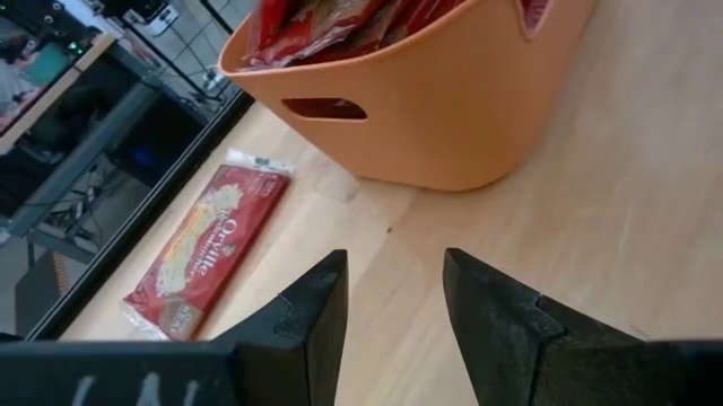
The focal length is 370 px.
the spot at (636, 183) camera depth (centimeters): 18
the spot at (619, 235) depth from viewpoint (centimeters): 17
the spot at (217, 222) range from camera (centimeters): 33
